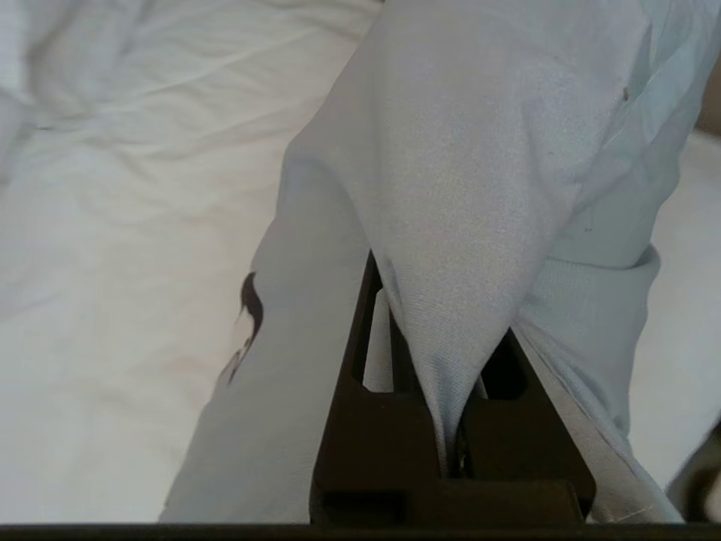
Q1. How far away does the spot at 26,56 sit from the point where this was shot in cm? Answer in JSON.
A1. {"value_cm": 65.7}

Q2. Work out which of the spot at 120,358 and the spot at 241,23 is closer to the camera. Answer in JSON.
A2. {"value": "spot at 120,358"}

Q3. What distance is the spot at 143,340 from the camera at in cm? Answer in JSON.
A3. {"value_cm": 65.6}

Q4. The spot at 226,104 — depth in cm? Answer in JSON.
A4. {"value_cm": 72.2}

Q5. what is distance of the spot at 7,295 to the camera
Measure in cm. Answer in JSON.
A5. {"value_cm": 75.4}

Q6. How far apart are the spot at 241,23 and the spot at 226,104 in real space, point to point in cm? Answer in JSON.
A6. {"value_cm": 14.6}

